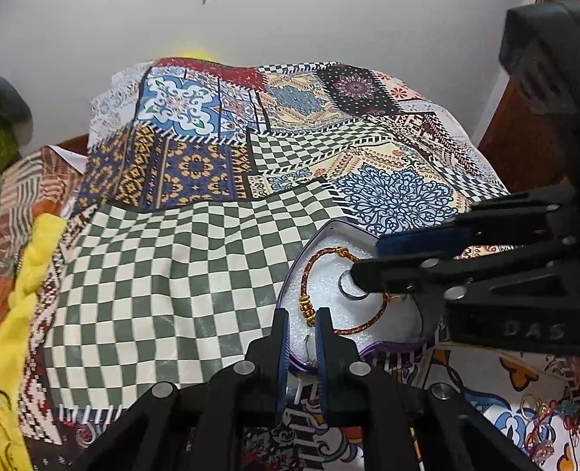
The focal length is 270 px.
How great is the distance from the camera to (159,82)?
32.9 cm

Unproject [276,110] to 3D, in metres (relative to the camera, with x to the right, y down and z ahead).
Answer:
(-0.027, -0.233, 0.460)

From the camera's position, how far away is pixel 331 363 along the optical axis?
3.15 inches

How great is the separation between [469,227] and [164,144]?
0.328 meters

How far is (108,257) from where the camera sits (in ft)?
0.573

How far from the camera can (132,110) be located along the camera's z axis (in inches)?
12.14

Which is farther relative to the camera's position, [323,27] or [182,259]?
[323,27]

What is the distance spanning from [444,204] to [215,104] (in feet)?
1.127

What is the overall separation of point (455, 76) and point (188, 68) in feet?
5.641

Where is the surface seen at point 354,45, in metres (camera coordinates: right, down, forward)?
(0.311, -0.971, 1.084)

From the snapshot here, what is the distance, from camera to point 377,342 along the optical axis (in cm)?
13.5

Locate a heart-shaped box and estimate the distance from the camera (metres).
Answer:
(325, 234), 0.178 metres

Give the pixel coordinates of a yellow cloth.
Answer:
[20, 295]

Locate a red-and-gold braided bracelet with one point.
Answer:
[304, 281]

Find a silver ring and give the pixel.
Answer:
[348,295]

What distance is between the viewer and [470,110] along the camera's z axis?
1531 mm

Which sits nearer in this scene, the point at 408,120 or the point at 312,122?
the point at 312,122

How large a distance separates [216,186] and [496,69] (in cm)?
219.6

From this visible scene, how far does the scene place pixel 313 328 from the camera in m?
0.145

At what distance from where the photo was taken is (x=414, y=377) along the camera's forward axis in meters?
0.143

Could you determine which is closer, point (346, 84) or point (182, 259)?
point (182, 259)
